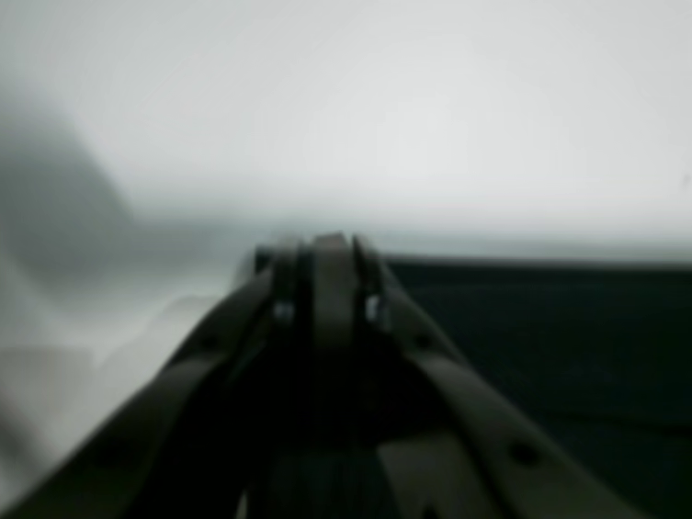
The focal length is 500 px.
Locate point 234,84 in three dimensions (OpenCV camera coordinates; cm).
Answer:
(-4.8, -7.4, 21.2)

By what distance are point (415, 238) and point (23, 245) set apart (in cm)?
16.6

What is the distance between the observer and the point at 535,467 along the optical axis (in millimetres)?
62

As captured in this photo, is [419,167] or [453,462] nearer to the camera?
[453,462]

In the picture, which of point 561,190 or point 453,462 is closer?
point 453,462

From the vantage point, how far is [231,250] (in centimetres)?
21.0

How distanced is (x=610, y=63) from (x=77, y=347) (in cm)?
26.1

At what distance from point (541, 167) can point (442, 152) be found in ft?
0.144

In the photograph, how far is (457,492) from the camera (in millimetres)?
67

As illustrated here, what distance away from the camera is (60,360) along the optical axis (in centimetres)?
20.3

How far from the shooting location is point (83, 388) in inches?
7.99

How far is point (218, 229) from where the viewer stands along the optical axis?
0.210m

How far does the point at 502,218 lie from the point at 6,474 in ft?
0.778

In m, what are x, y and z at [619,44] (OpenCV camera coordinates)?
(0.120, -0.094, 0.227)

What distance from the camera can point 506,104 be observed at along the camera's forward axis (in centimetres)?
22.4

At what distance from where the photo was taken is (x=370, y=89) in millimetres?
219

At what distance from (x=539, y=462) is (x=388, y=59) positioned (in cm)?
19.4

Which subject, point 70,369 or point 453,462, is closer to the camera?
point 453,462

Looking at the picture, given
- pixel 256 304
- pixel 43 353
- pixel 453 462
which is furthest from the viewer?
pixel 43 353

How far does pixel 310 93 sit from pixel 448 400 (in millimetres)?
173

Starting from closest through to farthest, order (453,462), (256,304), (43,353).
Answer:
(453,462), (256,304), (43,353)

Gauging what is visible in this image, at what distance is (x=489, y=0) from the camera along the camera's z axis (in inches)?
8.89

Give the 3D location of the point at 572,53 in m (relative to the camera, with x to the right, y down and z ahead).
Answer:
(0.099, -0.090, 0.226)
